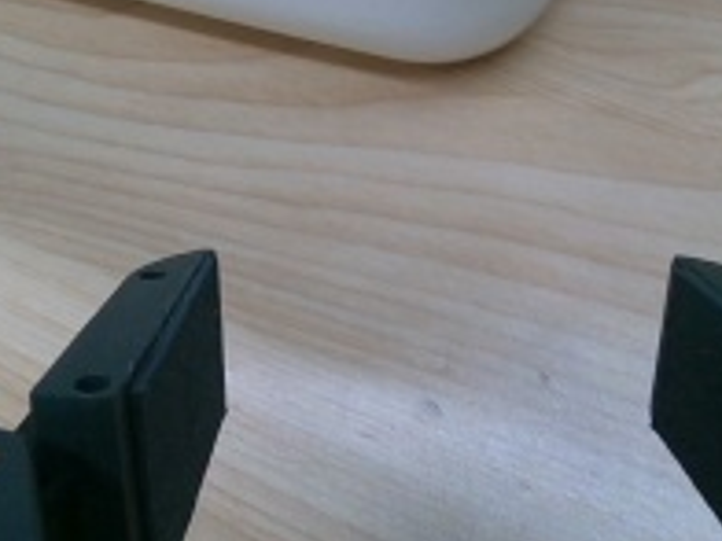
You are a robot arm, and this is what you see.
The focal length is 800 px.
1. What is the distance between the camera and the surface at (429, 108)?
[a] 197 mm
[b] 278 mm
[a]
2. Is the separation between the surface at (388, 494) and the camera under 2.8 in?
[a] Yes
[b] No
[b]
